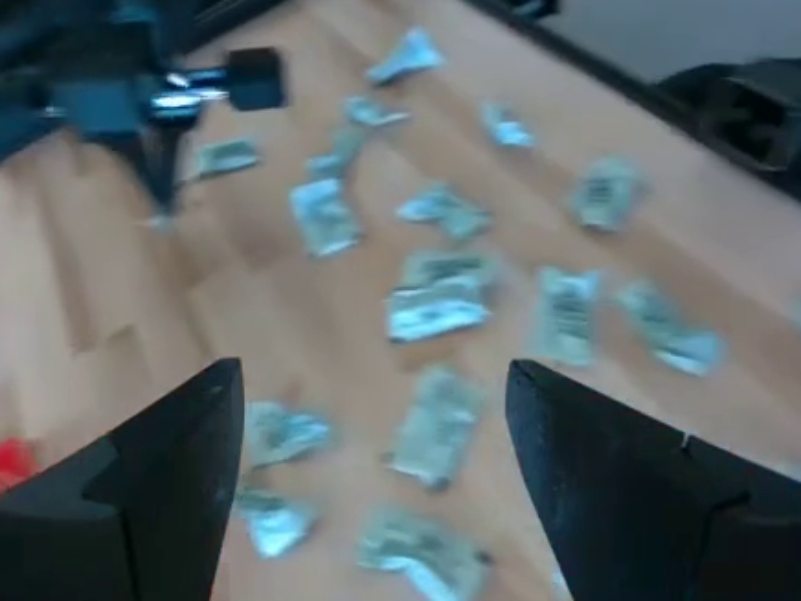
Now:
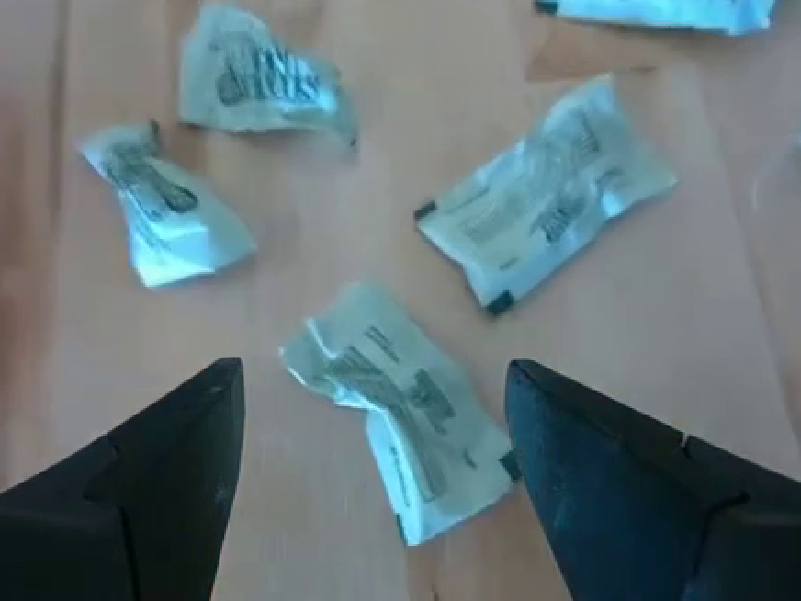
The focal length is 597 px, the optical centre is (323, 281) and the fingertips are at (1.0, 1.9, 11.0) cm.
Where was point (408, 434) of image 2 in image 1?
[427, 565]
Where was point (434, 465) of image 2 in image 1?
[445, 574]
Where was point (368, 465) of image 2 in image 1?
[418, 594]
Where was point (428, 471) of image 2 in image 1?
[444, 578]
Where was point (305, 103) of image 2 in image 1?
[310, 433]
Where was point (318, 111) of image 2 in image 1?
[317, 434]
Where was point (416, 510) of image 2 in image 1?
[447, 599]
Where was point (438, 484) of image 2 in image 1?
[451, 582]
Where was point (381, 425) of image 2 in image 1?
[412, 566]
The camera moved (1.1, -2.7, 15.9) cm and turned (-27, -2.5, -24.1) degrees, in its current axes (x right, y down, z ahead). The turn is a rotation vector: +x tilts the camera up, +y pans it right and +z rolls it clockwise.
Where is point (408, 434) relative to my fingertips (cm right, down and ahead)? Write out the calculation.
Match in image 1: (427, 565)
Lens distortion: small
Corrected for the turn = (427, 565) rotated by (27, 2.5, 24.1) degrees = (384, 293)
Shift in y = 293 - 434 = -141 px
Pixels from centre = 293 - 281 = 12 px
Depth = (focal length * move down - pixels from centre * move ahead) / shift = (597 * (-2.7) - 12 * 15.9) / (-141) = (-1611.9 - 190.8) / (-141) = -1802.7 / (-141) = 12.8 cm
Right of the camera = (x - centre x) * depth / focal length = (408 - 323) * 12.8 / 597 = 1.8 cm
Down from the camera = (y - centre y) * depth / focal length = (434 - 281) * 12.8 / 597 = 3.3 cm
Offset = (right, down, depth) - fingertips = (1.8, 3.3, 12.8) - (1.0, 1.9, 11.0) = (0.8, 1.4, 1.8) cm
Between the fingers? no
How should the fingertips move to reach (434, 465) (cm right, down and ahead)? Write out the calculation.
Match in image 1: (445, 574)
Lens distortion: small
Corrected for the turn = (445, 574) rotated by (27, 2.5, 24.1) degrees = (395, 306)
Shift in y = 306 - 465 = -159 px
Pixels from centre = 306 - 281 = 25 px
Depth = (focal length * move down - pixels from centre * move ahead) / shift = (597 * (-2.7) - 25 * 15.9) / (-159) = (-1611.9 - 397.5) / (-159) = -2009.4 / (-159) = 12.6 cm
Right of the camera = (x - centre x) * depth / focal length = (434 - 323) * 12.6 / 597 = 2.3 cm
Down from the camera = (y - centre y) * depth / focal length = (465 - 281) * 12.6 / 597 = 3.9 cm
Offset = (right, down, depth) - fingertips = (2.3, 3.9, 12.6) - (1.0, 1.9, 11.0) = (1.3, 2.0, 1.6) cm
Between the fingers? no
